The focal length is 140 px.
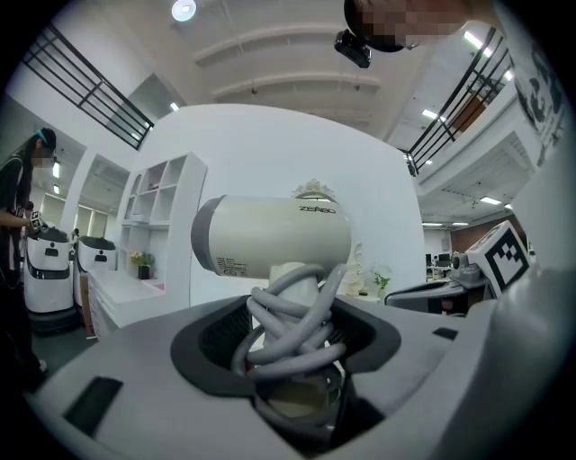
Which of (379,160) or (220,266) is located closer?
(220,266)

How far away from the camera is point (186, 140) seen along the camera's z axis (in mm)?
1322

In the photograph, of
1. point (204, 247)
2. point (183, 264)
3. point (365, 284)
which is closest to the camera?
point (204, 247)

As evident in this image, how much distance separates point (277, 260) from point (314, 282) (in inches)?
1.25

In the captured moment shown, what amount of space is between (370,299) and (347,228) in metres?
0.82

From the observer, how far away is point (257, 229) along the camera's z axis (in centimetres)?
10.0

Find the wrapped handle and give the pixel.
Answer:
[291,324]

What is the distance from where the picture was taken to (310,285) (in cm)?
9.2

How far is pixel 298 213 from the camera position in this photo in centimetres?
10.6

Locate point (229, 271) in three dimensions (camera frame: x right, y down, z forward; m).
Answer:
(-0.048, 0.036, 0.107)

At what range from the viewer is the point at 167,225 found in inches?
32.15

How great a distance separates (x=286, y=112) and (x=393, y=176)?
1257 mm

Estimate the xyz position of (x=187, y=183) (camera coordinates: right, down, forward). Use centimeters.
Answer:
(-82.0, -38.3, 94.8)

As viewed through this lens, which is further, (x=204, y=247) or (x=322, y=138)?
(x=322, y=138)

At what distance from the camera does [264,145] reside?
1117mm

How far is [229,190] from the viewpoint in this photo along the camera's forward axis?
3.493 feet

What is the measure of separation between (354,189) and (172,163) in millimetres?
1569

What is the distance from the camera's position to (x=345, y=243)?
102mm
